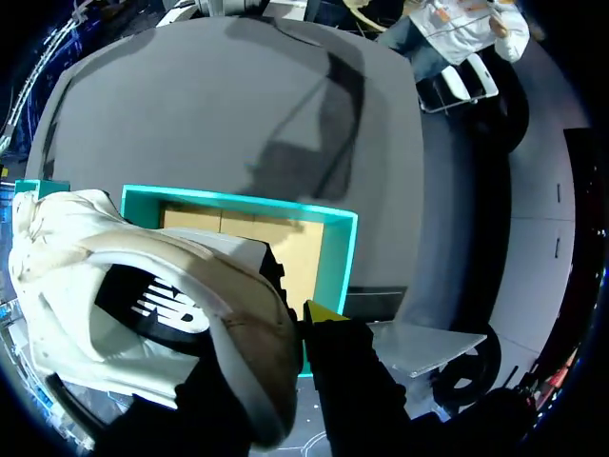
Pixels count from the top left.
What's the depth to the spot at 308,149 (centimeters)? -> 41.6 centimeters.
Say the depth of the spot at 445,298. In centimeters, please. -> 147.8 centimeters.
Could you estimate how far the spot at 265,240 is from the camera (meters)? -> 0.406 meters.
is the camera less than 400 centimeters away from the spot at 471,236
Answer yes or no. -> Yes.
